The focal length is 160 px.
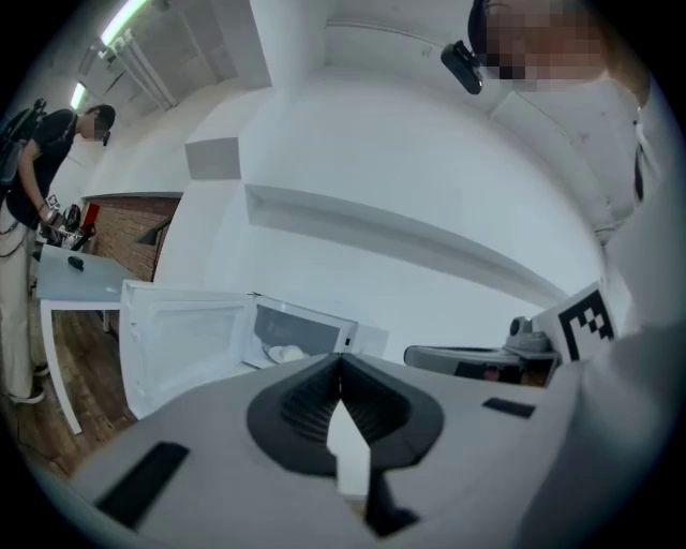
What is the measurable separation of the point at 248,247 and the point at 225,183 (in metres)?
0.352

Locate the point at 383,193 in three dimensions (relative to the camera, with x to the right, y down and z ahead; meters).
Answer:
(0.181, -0.361, 0.675)

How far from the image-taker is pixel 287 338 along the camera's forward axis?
68.5 centimetres

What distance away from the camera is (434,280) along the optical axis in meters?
0.791

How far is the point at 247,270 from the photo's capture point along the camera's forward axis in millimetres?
778

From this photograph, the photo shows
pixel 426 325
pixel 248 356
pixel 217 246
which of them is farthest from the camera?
pixel 426 325

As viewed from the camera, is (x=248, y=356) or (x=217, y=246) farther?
(x=217, y=246)

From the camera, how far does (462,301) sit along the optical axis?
0.778 m

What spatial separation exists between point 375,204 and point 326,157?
1.169 ft

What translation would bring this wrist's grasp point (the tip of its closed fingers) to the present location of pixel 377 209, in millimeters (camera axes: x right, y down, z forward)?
(146, -337, 571)

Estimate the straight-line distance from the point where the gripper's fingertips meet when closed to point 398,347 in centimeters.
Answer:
75.7

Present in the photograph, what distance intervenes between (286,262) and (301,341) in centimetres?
39.0

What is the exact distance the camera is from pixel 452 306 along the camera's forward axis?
0.774 m

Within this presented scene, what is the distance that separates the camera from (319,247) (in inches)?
31.57

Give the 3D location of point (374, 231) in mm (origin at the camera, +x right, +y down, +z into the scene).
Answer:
(164, -222, 819)

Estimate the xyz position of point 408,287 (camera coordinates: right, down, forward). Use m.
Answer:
(0.333, 0.073, 0.783)

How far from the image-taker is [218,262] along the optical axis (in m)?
0.658

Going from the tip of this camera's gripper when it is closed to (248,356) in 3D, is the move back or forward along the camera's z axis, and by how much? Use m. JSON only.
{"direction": "forward", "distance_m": 0.347}

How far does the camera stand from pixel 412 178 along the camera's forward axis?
691mm

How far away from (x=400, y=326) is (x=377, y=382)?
0.772 metres

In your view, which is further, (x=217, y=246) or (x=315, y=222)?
(x=315, y=222)

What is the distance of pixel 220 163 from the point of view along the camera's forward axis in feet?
1.968

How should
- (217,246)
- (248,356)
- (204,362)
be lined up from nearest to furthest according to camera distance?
(204,362) → (248,356) → (217,246)

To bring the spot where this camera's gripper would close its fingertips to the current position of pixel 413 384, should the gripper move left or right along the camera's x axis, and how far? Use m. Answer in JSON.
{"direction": "right", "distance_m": 0.022}

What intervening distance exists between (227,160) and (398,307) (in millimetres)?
1111

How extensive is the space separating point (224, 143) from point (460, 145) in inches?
53.33
